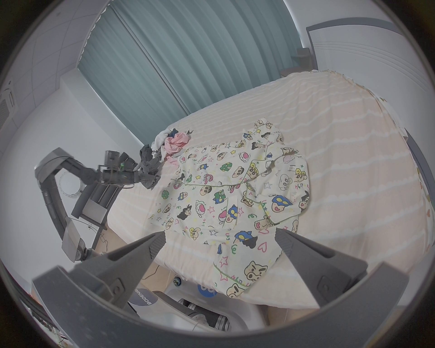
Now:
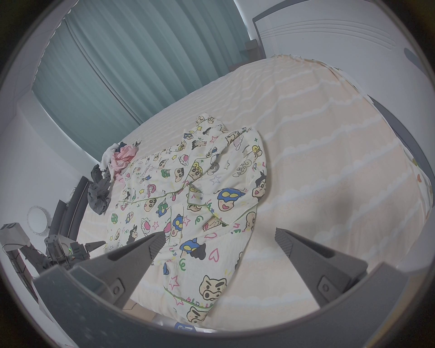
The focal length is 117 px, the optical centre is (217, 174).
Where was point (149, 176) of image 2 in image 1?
[206, 165]
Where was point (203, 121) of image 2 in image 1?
[262, 125]
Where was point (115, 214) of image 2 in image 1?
[166, 191]
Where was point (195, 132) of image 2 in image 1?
[254, 134]
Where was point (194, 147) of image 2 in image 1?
[254, 147]
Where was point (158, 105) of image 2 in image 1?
[207, 98]
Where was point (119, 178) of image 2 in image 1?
[171, 160]
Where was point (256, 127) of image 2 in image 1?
[310, 141]
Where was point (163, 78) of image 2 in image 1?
[214, 74]
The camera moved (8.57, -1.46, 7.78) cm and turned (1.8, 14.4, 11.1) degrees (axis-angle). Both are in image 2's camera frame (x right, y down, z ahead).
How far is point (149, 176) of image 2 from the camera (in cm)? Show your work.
In image 1: (206, 165)
Lens distortion: too large to triangulate
Estimated depth: about 41.2 cm
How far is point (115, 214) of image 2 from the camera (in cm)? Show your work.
In image 1: (166, 191)
Lens distortion: too large to triangulate
Estimated depth: about 38.2 cm
